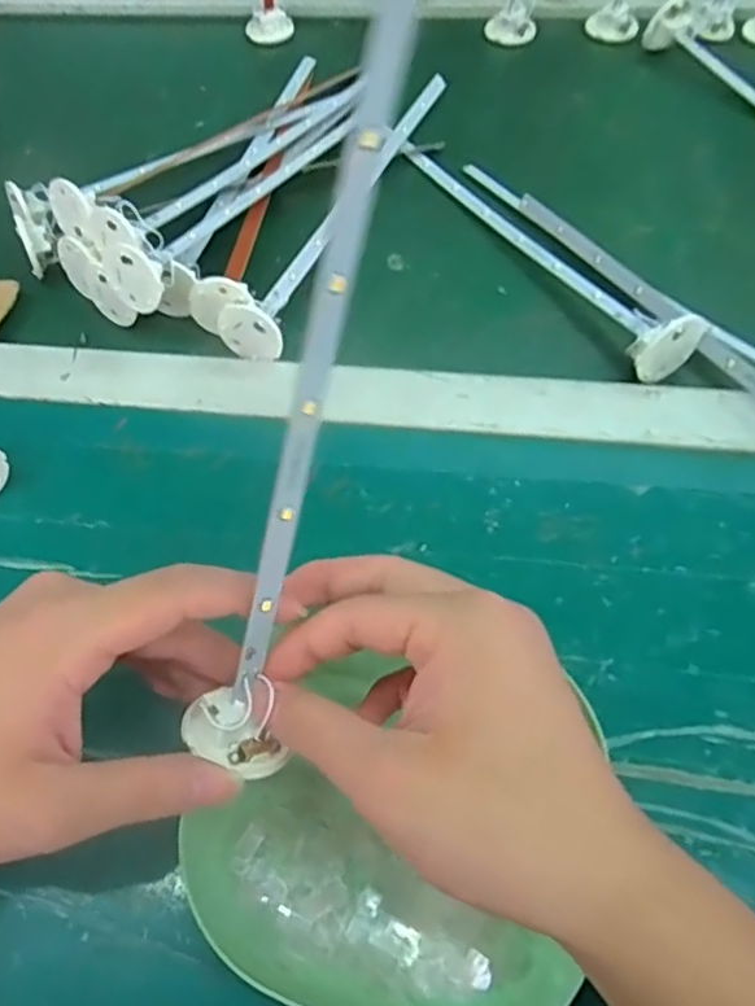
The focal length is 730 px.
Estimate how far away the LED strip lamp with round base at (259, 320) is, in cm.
46.7
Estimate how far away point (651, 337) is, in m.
0.419
